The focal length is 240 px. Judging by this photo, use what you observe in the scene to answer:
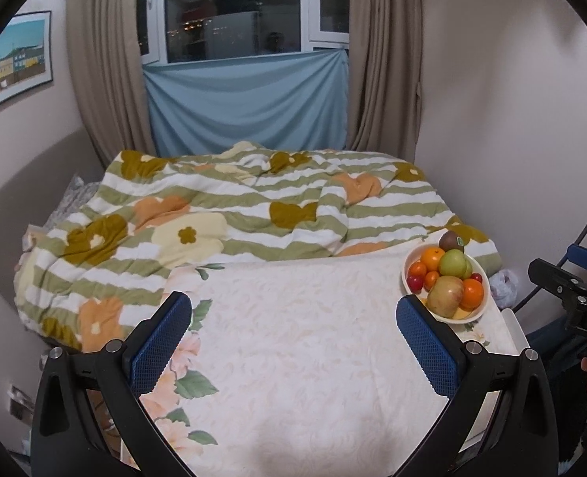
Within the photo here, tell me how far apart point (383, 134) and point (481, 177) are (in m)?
0.762

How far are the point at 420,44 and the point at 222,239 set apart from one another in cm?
149.2

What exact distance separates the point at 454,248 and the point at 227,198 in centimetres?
81.1

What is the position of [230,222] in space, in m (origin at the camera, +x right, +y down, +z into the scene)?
(-0.219, -0.054, 0.826)

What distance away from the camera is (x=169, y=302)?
0.094 meters

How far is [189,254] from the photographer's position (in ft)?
2.452

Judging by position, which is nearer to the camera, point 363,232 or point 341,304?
point 341,304

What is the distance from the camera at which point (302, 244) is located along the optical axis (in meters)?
0.705

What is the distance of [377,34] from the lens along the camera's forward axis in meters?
0.909

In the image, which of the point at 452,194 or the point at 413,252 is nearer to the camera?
the point at 413,252

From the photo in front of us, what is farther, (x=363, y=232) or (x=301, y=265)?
(x=363, y=232)

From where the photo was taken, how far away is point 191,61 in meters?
1.096

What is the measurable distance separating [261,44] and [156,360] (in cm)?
160.3

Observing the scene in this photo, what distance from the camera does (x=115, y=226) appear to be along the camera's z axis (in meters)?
0.794

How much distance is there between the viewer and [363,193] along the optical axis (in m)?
0.979

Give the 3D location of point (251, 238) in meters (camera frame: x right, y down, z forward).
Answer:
(-0.138, 0.000, 0.803)

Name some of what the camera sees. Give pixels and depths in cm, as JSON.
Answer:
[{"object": "pale floral cloth", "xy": [296, 338], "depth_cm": 35.9}, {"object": "cream bowl", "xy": [485, 298], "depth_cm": 34.4}, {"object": "green-striped flowered quilt", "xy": [238, 220], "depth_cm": 83.3}]

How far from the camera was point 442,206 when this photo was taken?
889 mm
